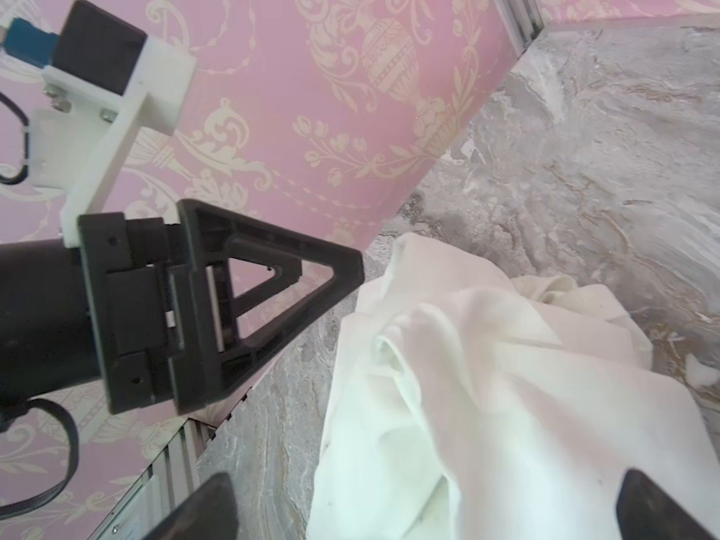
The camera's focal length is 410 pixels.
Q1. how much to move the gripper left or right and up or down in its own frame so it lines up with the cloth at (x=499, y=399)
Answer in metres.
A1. It's 0.041 metres right and 0.066 metres down in the gripper's frame.

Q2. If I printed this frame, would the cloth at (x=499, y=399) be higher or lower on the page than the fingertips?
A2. In the frame, the cloth at (x=499, y=399) appears higher than the fingertips.

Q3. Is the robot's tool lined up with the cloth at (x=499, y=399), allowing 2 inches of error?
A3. No.

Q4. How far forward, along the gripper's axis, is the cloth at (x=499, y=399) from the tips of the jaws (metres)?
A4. Roughly 0.094 metres ahead of the tips.

